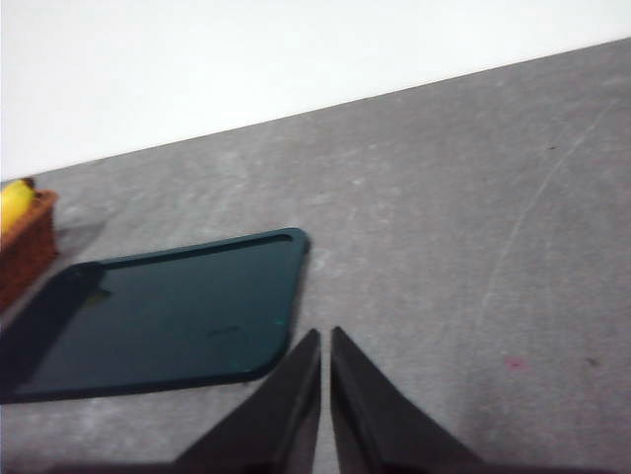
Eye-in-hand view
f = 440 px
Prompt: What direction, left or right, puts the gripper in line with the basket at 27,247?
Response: left

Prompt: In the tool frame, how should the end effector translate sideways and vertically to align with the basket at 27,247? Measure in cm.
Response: 30.0 cm to the left, 10.3 cm down

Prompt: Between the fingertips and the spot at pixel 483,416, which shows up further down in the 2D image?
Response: the spot at pixel 483,416

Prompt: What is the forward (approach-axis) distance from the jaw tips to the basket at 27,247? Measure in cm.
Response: 31.5 cm

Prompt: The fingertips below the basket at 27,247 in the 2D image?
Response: yes

